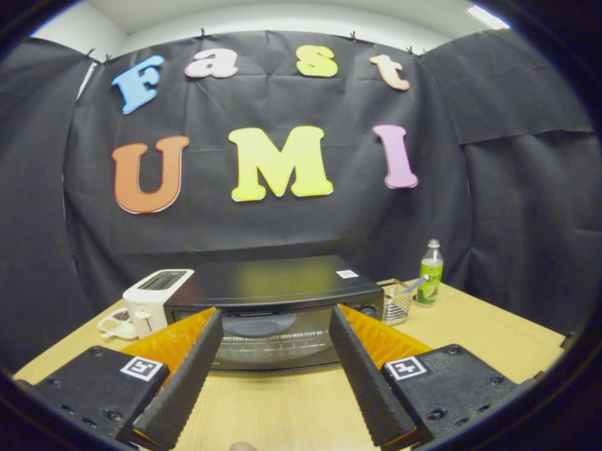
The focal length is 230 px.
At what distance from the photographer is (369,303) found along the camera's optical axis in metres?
0.300

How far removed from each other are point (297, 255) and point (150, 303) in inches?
19.69

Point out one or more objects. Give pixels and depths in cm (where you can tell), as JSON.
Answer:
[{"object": "wire basket", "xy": [396, 301]}, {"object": "small white dish", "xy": [116, 325], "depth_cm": 37.7}, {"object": "green bottle", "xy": [430, 274], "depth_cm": 48.7}, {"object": "black toaster oven", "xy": [273, 285], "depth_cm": 34.2}, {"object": "white toaster", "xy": [152, 296], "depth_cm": 33.0}, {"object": "wooden table", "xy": [476, 330]}]

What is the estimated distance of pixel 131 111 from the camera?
661mm

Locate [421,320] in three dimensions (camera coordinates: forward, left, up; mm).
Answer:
(454, -293, -256)

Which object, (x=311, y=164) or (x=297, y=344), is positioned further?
(x=311, y=164)

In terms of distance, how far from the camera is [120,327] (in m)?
0.371

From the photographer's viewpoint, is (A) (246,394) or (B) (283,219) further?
(B) (283,219)

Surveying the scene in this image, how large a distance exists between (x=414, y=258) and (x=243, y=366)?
2.583ft

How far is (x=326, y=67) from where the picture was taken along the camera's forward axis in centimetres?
84.5

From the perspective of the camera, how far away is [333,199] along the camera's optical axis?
793mm

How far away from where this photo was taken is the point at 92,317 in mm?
547

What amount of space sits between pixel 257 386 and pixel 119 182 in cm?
84.8

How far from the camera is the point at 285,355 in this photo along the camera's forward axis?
0.319m

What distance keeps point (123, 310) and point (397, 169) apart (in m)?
1.069

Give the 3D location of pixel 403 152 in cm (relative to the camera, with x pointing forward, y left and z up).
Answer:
(83.4, -42.0, 33.5)

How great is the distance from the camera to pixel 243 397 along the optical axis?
250mm

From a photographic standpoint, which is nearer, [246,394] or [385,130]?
[246,394]
